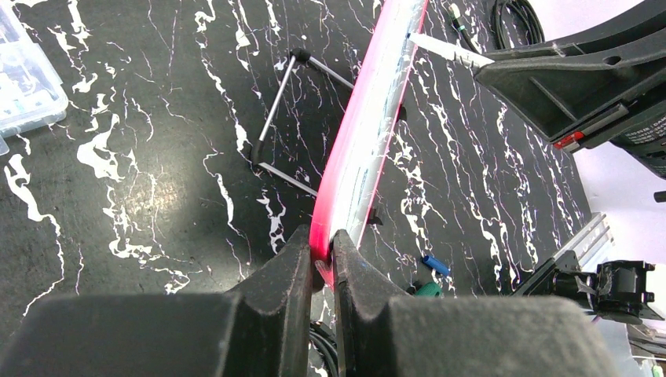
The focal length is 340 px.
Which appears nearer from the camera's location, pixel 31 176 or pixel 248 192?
pixel 31 176

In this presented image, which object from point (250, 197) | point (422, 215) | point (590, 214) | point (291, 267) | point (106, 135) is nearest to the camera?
point (291, 267)

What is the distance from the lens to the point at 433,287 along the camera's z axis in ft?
1.406

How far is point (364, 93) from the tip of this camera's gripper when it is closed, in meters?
0.062

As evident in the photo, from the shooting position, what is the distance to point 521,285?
56.6cm

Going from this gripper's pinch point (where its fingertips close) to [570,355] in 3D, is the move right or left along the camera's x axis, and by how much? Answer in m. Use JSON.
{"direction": "right", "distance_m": 0.024}

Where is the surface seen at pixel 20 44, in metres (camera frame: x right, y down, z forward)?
(-0.213, -0.103, 0.233)

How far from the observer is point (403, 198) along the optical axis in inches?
17.79

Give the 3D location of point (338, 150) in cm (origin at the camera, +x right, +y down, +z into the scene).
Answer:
(0.4, -1.4, 11.3)

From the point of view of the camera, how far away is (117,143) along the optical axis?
0.287 metres

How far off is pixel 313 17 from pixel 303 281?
40.6 cm

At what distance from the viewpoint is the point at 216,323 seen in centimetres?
3.2

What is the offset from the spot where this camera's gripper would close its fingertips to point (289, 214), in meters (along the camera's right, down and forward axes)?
(-0.037, 0.007, 0.213)

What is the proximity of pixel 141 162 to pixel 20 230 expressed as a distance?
3.78 inches

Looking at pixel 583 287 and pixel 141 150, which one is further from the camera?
pixel 583 287

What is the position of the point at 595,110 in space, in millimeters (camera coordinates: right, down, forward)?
(191, -58, 238)

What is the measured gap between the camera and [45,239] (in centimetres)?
25.3

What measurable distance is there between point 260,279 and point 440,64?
0.542 meters

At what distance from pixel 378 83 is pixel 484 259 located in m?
0.476

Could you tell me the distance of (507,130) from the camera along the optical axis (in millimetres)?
613

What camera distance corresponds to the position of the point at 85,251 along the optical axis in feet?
0.867

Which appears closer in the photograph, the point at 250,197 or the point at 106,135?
the point at 106,135

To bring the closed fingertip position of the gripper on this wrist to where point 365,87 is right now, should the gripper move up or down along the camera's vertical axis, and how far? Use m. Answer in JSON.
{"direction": "up", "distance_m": 0.055}

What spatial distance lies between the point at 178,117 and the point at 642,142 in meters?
0.387

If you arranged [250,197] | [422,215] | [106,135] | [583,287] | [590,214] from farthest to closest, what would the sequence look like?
[590,214] > [583,287] > [422,215] > [250,197] > [106,135]

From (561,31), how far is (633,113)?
63.6 centimetres

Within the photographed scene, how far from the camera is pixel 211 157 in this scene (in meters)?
0.328
